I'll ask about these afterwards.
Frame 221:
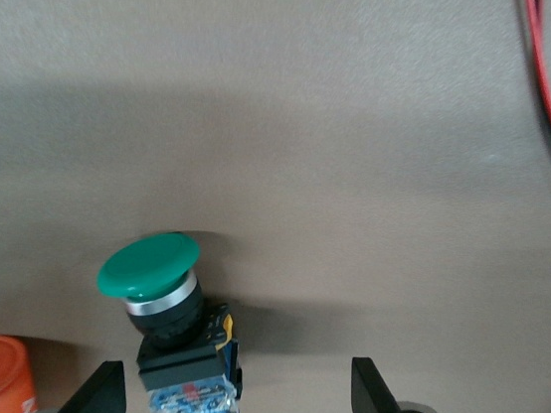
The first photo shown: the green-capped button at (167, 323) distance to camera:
14 centimeters
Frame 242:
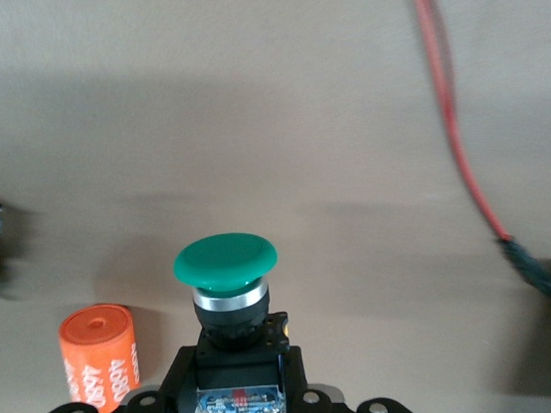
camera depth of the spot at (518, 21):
21 centimeters
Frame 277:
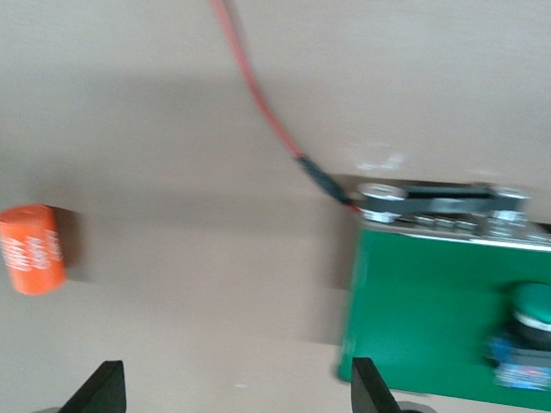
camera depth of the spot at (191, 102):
33 centimeters
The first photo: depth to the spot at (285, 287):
17 centimeters
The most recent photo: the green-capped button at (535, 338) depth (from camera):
28 centimeters
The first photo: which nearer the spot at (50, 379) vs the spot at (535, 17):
The spot at (535, 17)
